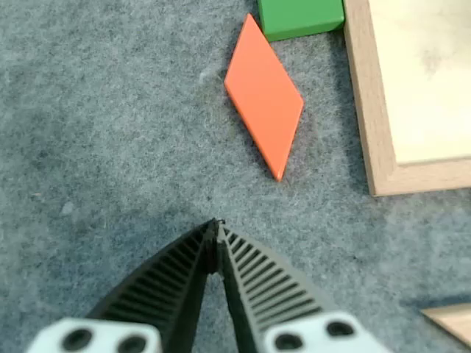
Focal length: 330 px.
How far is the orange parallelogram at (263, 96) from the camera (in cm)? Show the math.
Real size ≈ 2.5 cm
Edges: (238, 111), (292, 81)
Size in the image = √((292 - 238)² + (111 - 81)²) = 62 px
Distance from the camera = focal length · real size / size in the image = 330 · 2.5 / 62 = 13.3 cm
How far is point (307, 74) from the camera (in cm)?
14.5
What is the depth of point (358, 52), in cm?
13.6
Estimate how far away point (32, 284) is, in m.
0.15
